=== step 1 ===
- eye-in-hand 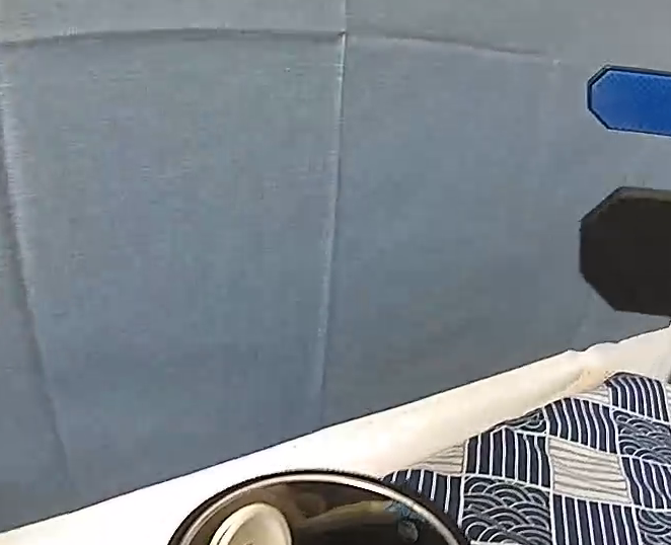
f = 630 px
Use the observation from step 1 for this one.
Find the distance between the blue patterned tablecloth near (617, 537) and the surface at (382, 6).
420mm.
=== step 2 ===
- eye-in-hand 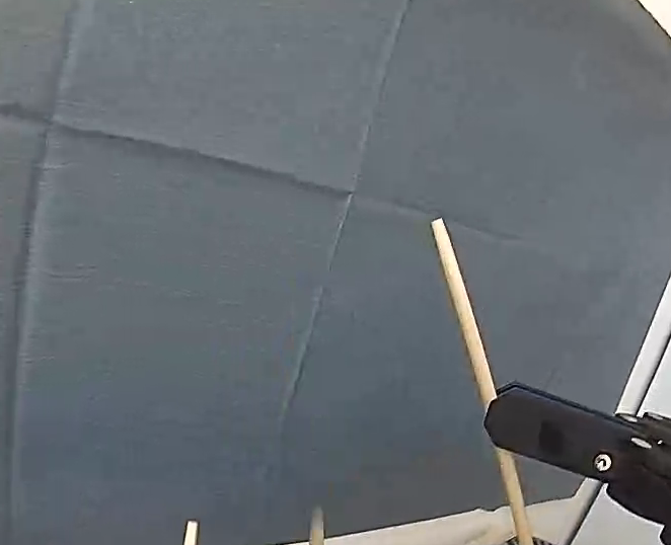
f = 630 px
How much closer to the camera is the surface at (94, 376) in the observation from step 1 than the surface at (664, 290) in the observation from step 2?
439mm.
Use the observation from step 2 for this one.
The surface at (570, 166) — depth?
573mm.
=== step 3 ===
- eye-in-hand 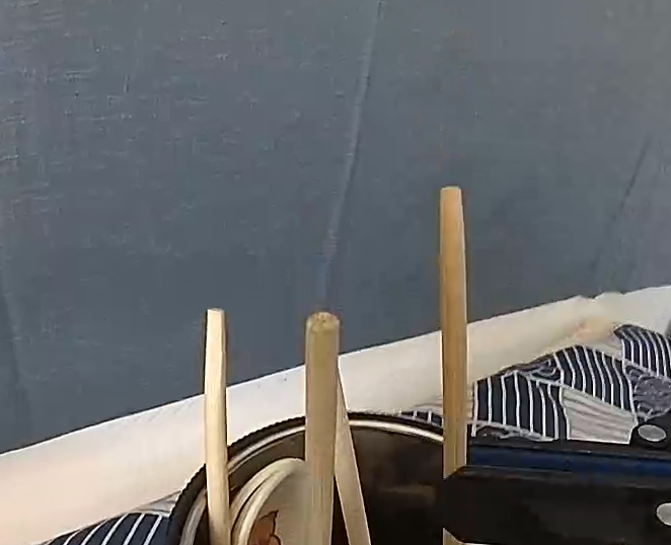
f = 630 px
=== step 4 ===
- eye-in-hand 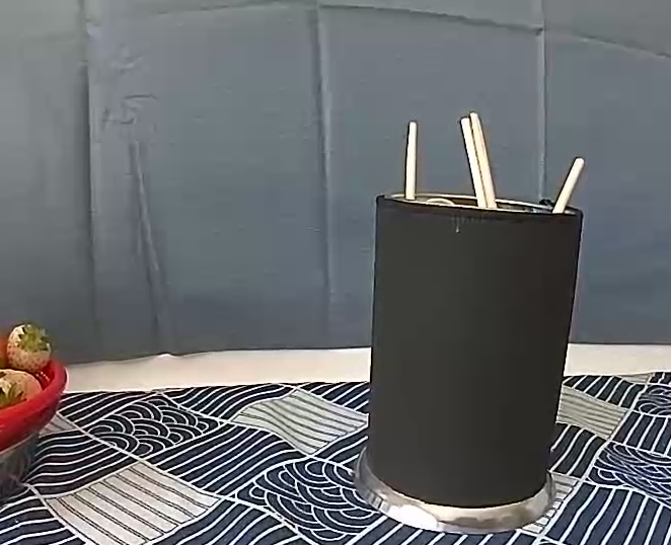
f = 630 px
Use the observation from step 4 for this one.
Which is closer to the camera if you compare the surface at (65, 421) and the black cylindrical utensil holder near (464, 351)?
The black cylindrical utensil holder near (464, 351).
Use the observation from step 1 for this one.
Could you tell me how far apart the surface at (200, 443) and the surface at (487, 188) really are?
299mm.
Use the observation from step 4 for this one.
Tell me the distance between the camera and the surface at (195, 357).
549mm.
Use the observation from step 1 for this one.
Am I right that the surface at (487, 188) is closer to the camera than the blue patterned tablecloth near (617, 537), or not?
No.
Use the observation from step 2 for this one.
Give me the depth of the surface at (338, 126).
407mm.
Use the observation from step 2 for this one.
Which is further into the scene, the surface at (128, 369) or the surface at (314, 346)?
The surface at (314, 346).
